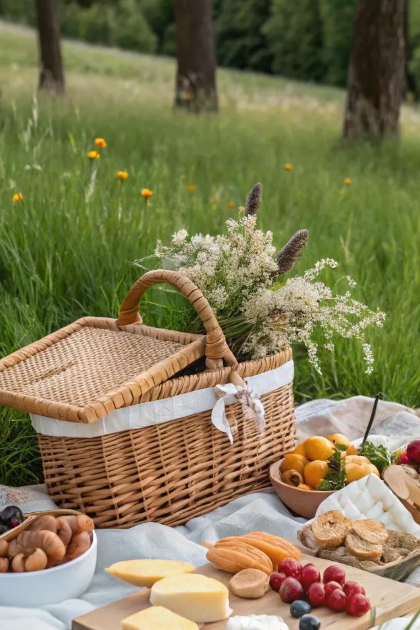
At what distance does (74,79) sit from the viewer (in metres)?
18.1

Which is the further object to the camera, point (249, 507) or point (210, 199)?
point (210, 199)

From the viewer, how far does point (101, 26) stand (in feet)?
187

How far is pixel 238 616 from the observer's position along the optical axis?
2218 millimetres

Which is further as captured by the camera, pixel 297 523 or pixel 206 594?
pixel 297 523

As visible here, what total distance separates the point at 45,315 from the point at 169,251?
0.94 m

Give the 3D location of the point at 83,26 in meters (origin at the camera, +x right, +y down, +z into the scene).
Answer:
(-7.83, -17.94, 55.28)

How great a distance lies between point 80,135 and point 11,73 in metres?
9.85

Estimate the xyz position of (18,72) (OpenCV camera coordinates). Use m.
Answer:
(-3.72, -4.71, 17.30)

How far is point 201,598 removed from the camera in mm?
2319

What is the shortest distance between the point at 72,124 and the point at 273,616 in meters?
5.86

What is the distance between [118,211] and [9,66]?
1540 cm

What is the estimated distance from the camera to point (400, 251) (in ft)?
18.4

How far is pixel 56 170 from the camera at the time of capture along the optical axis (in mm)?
5163

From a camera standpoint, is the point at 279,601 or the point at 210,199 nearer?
the point at 279,601

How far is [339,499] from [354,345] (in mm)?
1404

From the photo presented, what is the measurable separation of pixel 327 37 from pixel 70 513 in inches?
1932

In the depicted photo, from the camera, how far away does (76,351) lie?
3256mm

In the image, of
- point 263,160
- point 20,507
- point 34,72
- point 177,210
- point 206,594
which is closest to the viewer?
point 206,594

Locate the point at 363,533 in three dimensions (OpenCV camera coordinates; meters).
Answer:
(0.48, 0.68, 2.81)

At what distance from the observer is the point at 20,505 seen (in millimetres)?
3028

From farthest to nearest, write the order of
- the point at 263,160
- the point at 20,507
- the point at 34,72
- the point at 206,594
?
the point at 34,72 > the point at 263,160 > the point at 20,507 > the point at 206,594

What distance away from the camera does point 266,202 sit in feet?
20.9
